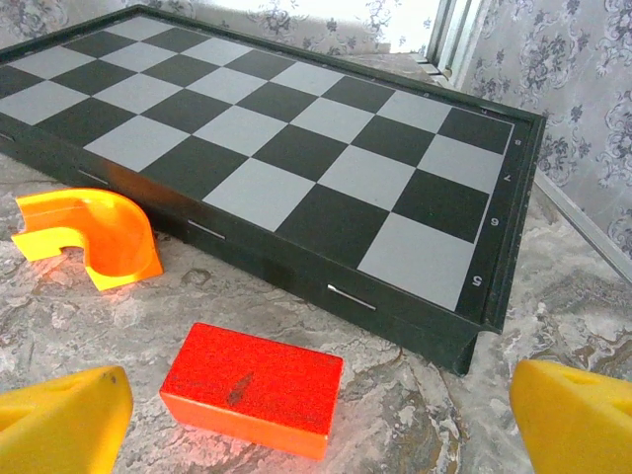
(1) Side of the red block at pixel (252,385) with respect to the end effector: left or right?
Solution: Left
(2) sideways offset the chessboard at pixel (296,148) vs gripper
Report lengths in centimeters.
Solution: Left 1.2 centimeters
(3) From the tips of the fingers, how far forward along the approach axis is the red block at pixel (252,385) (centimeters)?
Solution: 3.0 centimeters
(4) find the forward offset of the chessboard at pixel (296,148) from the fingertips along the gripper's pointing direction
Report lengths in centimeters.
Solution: 14.4 centimeters
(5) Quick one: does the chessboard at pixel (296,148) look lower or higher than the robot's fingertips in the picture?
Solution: Higher
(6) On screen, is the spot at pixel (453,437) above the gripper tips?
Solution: No
